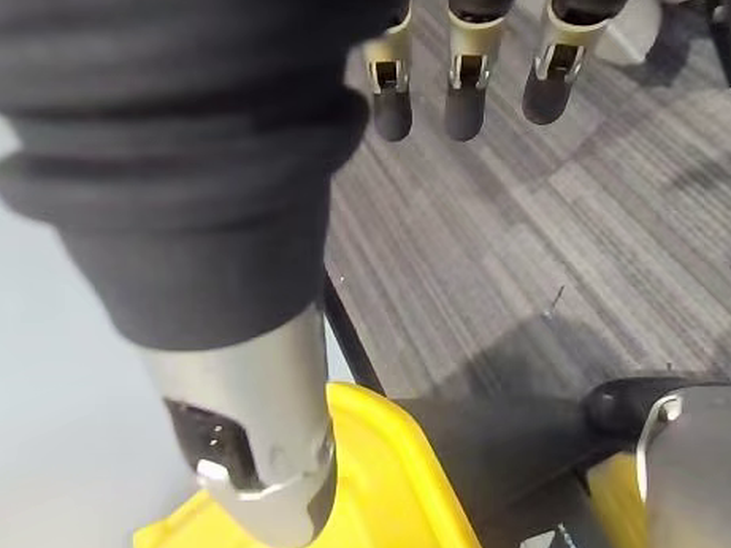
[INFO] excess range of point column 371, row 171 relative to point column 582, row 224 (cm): 27.9
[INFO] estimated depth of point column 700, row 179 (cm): 51.1
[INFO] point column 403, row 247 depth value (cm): 78.9
